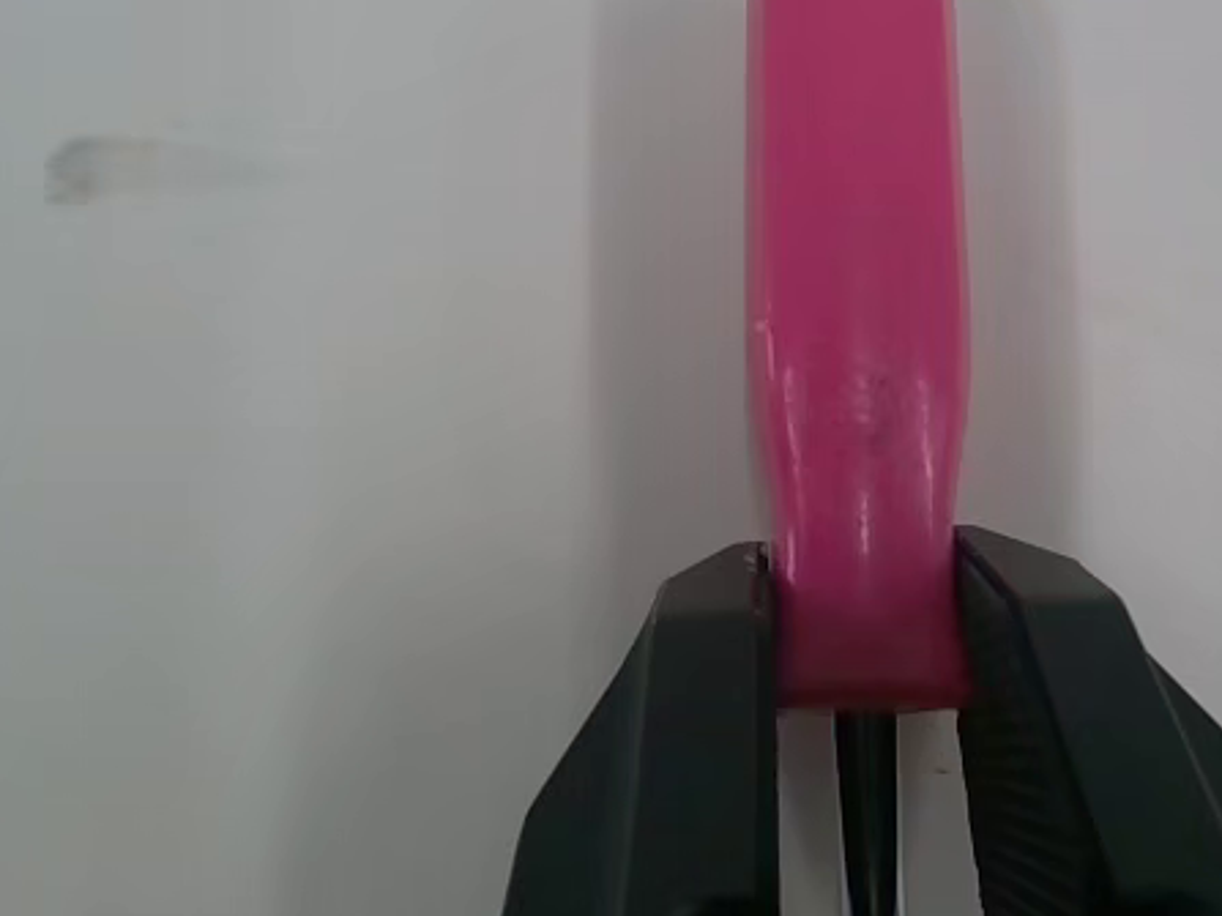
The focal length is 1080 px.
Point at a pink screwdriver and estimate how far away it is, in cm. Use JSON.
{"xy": [848, 222], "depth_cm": 9.4}
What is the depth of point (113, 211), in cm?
13.2
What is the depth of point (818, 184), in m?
0.10
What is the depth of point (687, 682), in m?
0.07
